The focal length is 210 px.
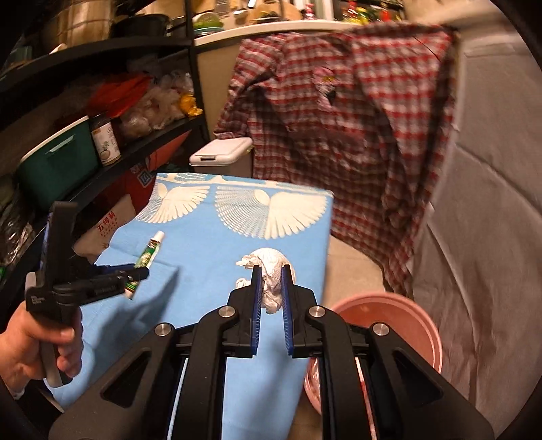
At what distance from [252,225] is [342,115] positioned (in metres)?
0.437

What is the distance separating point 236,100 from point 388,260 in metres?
0.800

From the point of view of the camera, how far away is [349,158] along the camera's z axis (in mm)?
593

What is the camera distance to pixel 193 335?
0.064 metres

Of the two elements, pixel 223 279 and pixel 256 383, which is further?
pixel 223 279

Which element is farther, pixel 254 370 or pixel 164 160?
pixel 164 160

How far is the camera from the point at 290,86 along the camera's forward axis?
24.05 inches

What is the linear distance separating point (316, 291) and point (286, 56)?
28.95 inches

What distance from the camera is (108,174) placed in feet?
1.380

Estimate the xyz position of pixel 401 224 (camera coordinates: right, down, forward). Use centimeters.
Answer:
(36.8, 0.6, 50.5)

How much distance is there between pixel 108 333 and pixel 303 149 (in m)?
0.779

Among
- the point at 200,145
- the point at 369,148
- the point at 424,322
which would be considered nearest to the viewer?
the point at 424,322

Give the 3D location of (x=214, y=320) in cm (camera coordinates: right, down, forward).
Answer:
(-2.2, 3.8, 7.2)

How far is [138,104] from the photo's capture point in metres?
0.555

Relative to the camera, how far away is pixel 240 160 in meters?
0.759

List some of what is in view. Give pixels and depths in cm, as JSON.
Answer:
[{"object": "white lidded bin", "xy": [222, 152], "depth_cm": 70.4}, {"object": "plaid shirt", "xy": [339, 135], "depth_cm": 58.1}, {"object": "pink bin", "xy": [399, 308], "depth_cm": 31.0}, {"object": "crumpled white tissue", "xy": [272, 260], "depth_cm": 12.9}]

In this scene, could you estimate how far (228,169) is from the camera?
700 mm

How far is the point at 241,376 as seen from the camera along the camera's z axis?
19.8cm
